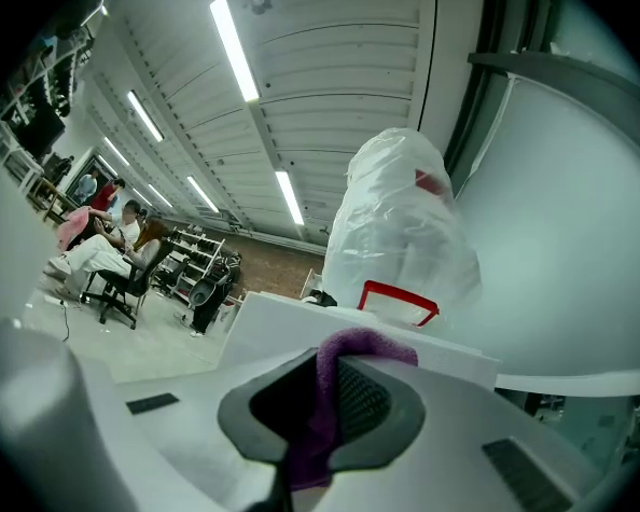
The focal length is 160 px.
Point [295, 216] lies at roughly two hundred ninety-three centimetres from the camera.
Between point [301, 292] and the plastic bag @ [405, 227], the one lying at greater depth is point [301, 292].
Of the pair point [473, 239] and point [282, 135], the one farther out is point [282, 135].
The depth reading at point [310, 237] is four hundred one centimetres.
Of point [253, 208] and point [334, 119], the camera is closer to point [334, 119].
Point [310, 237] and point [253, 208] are one hundred fifty-five centimetres apart.
